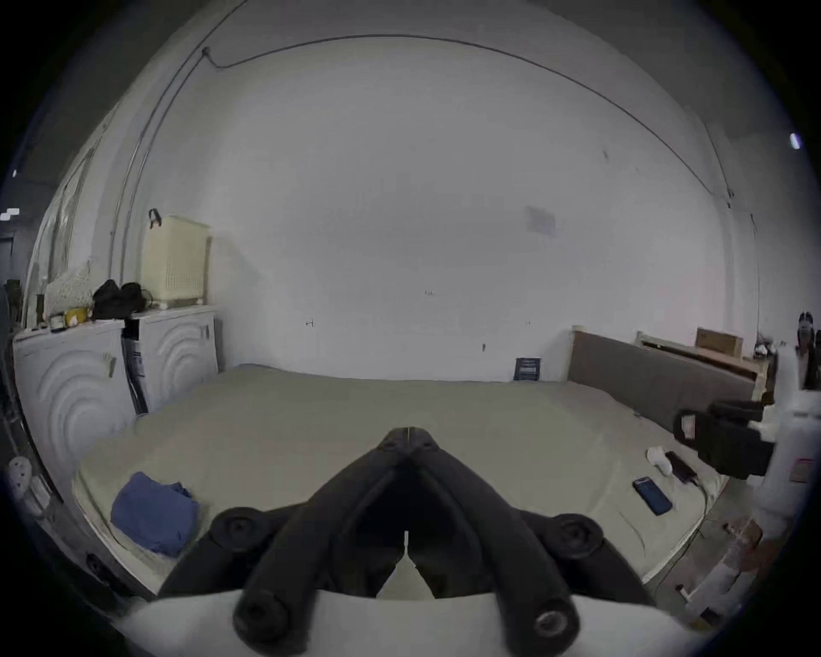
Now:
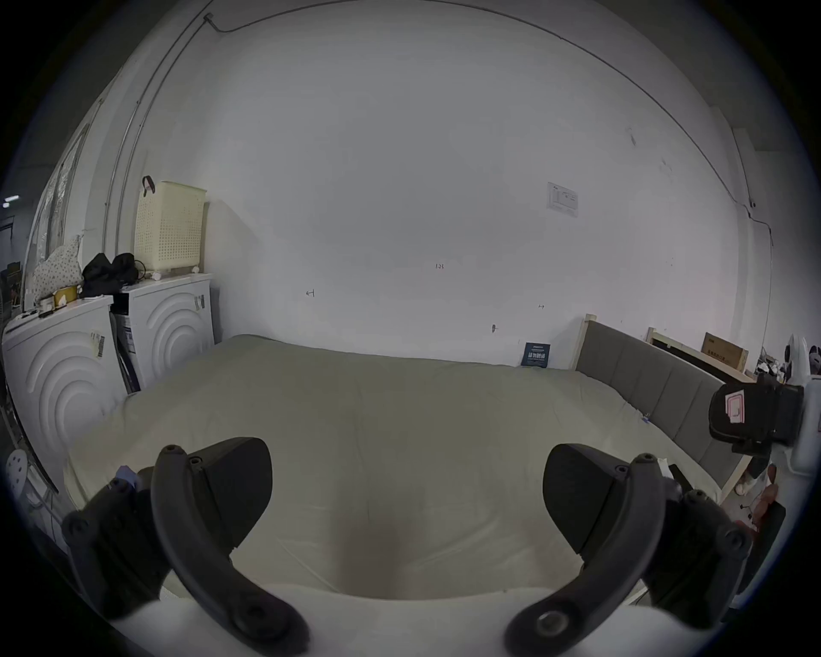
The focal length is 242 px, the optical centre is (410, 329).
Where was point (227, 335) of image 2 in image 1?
[231, 364]
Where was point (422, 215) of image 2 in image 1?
[410, 246]
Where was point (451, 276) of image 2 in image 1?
[441, 301]
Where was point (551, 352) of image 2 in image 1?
[542, 365]
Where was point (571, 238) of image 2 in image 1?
[551, 255]
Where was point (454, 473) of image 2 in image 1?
hidden
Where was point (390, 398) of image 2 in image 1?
[389, 414]
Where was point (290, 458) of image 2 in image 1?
[298, 467]
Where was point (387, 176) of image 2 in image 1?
[377, 212]
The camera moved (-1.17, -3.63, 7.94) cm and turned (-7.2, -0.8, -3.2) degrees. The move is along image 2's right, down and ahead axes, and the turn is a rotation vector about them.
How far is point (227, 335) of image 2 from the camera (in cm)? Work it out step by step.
Match in image 1: (231, 364)
Lens distortion: too large to triangulate
Depth ≈ 122.0 cm
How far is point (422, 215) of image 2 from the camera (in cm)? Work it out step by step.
Match in image 1: (410, 246)
Lens distortion: too large to triangulate
Depth ≈ 109.7 cm
